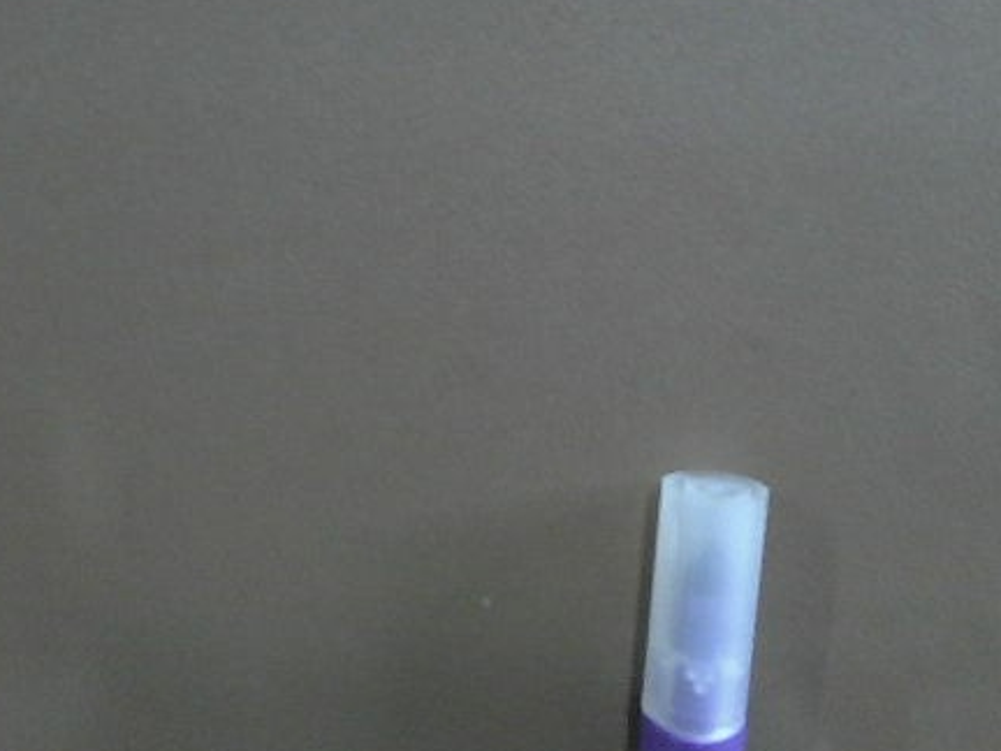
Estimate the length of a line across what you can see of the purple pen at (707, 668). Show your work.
Real span ≈ 1.5 cm
Endpoints: (644, 663), (750, 673)
Span in pixels = √((750 − 644)² + (673 − 663)²) = 106 px
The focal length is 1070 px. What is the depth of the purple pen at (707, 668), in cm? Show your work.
Depth = focal length × real span ÷ span in pixels = 1070 × 1.5 ÷ 106 = 15.1 cm
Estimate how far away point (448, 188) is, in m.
0.158
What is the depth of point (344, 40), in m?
0.156
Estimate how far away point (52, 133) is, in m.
0.157
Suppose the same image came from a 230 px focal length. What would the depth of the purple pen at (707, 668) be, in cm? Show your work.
Depth = focal length × real span ÷ span in pixels = 230 × 1.5 ÷ 106 = 3.3 cm
